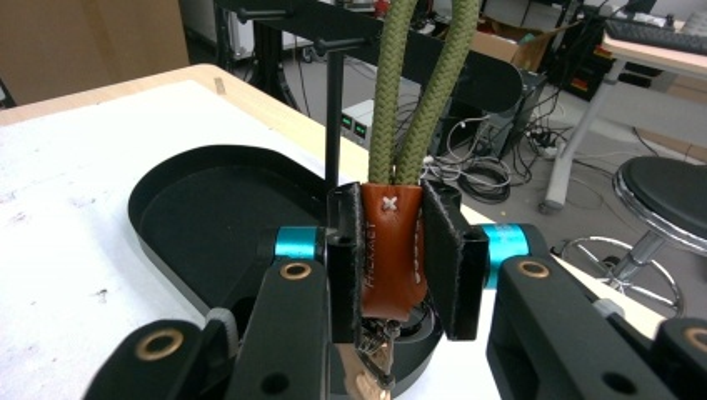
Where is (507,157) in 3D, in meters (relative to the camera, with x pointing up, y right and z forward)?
(0.200, 0.738, 1.725)

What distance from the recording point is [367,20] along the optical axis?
20.0 centimetres

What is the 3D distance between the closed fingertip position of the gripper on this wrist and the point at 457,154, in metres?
1.63

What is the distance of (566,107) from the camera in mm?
2255

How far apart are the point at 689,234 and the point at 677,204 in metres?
0.07

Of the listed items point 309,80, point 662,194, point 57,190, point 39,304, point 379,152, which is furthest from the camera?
point 309,80

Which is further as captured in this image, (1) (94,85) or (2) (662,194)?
(1) (94,85)

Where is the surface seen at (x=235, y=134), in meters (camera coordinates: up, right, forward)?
(0.082, -0.147, 0.456)

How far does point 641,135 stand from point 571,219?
1116mm

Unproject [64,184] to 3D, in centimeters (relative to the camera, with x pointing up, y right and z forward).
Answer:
(1.5, -28.6, 35.6)

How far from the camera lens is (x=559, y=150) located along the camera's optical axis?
1673 millimetres

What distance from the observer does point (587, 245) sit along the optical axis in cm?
128.3

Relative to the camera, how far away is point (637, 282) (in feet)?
3.91

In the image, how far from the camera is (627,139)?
2.05 metres

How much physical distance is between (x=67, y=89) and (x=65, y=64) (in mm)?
105

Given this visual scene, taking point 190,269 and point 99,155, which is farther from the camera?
point 99,155

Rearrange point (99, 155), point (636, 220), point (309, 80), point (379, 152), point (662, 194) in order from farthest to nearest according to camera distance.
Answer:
point (309, 80), point (636, 220), point (662, 194), point (99, 155), point (379, 152)

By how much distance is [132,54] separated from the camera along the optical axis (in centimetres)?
160.9

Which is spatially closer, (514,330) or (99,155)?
(514,330)

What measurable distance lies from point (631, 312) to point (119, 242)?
1.511 feet

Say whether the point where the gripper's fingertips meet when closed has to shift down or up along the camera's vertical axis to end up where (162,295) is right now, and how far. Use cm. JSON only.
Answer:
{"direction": "down", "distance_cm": 6.7}

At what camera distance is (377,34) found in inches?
7.83

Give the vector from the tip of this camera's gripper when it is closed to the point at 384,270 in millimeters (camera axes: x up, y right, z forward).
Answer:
(-12, -1, -18)

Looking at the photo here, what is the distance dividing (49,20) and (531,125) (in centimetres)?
216.2

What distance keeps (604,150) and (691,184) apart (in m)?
1.21

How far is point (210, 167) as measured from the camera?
1.275ft

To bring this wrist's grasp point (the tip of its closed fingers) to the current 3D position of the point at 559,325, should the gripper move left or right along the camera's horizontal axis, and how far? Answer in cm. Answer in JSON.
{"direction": "right", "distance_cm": 2.1}
